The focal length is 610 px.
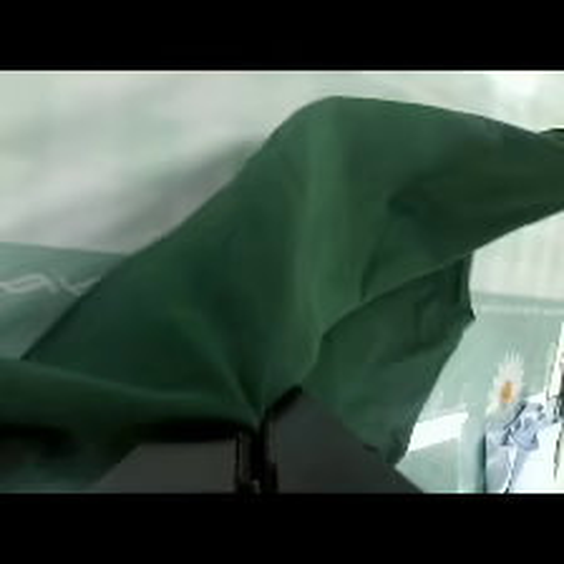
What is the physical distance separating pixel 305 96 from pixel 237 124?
0.074 metres

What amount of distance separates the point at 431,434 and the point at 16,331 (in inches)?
19.25

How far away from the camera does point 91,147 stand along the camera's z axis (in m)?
0.323

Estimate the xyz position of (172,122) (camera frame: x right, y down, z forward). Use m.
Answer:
(-0.054, -0.101, 0.360)

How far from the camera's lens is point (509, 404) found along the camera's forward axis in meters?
0.812

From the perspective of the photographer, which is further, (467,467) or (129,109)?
(467,467)

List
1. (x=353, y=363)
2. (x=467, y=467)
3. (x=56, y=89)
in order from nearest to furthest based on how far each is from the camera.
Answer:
(x=56, y=89) < (x=353, y=363) < (x=467, y=467)

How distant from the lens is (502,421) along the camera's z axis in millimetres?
798

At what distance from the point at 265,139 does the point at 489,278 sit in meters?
0.405

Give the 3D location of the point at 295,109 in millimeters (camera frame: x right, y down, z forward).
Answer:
(24, -132, 437)

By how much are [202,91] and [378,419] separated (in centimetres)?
33.2

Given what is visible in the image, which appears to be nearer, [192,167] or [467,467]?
[192,167]

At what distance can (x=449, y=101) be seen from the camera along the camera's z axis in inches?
23.23

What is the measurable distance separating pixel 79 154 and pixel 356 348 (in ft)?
0.954

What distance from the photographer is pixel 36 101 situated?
0.982ft

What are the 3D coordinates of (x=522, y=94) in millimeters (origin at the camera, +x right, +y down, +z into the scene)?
(303, -231, 705)

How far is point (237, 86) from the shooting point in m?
0.395

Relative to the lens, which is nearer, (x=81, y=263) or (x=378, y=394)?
(x=81, y=263)

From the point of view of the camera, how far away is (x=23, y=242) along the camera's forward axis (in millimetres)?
301

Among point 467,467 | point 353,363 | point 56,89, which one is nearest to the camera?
point 56,89

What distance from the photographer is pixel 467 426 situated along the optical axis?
2.362 feet

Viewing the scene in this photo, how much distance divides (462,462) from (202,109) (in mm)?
546

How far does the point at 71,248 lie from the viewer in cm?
32.1
